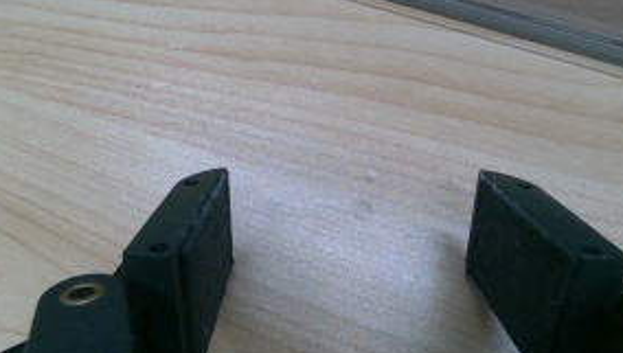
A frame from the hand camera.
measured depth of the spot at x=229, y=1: 15 centimeters
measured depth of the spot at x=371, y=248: 11 centimeters
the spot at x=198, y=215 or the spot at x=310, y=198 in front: The spot at x=198, y=215
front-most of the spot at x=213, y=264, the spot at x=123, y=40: The spot at x=213, y=264
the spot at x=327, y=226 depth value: 11 centimeters
